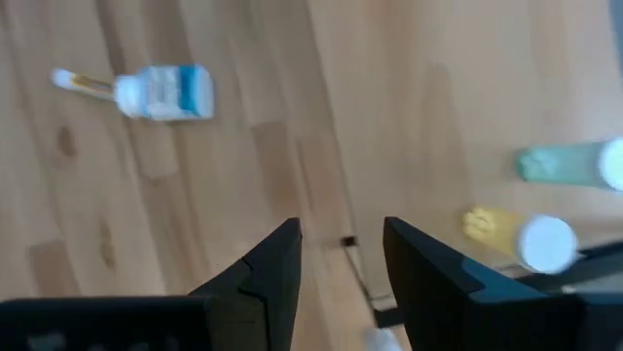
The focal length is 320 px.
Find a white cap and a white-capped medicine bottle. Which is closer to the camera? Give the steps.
White cap: pixel (546, 240), depth ≈ 14.7 cm
White-capped medicine bottle: pixel (167, 93), depth ≈ 30.1 cm
Depths: 14.7 < 30.1
Closer: white cap
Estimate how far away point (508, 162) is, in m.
0.208
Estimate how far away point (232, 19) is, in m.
0.337
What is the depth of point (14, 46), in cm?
32.5
